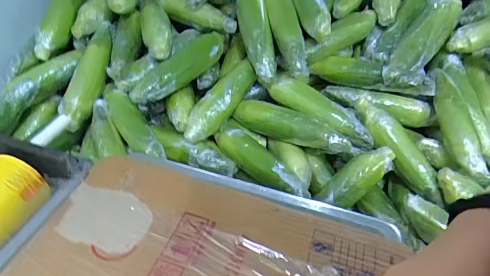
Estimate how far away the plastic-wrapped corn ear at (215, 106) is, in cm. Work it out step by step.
Edge pixels: (252, 68), (186, 139)
Actual size ≈ 17.8 cm
Apparent size = √((252 − 186)² + (139 − 68)²) = 97 px
Focal length ≈ 380 px
Distance = focal length × actual size / apparent size = 380 × 17.8 / 97 = 69.7 cm
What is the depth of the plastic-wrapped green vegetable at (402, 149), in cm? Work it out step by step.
Edge pixels: (362, 98), (441, 206)
Actual size ≈ 24.1 cm
Apparent size = √((441 − 362)² + (206 − 98)²) = 134 px
Distance = focal length × actual size / apparent size = 380 × 24.1 / 134 = 68.3 cm
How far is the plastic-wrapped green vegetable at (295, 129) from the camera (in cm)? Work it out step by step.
Edge pixels: (234, 112), (359, 150)
Actual size ≈ 24.1 cm
Apparent size = √((359 − 234)² + (150 − 112)²) = 131 px
Distance = focal length × actual size / apparent size = 380 × 24.1 / 131 = 69.9 cm
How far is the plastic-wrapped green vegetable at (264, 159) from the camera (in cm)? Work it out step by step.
Edge pixels: (223, 125), (307, 196)
Actual size ≈ 19.3 cm
Apparent size = √((307 − 223)² + (196 − 125)²) = 110 px
Distance = focal length × actual size / apparent size = 380 × 19.3 / 110 = 66.7 cm
